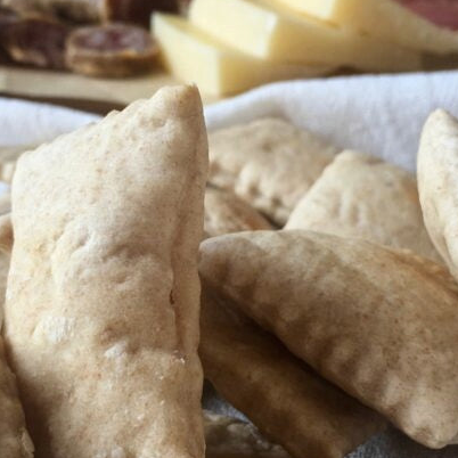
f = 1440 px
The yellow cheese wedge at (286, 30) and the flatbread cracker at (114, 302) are 214 millimetres apart.
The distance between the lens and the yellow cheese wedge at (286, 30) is 500 millimetres.
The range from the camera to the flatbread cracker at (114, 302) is 312 millimetres.
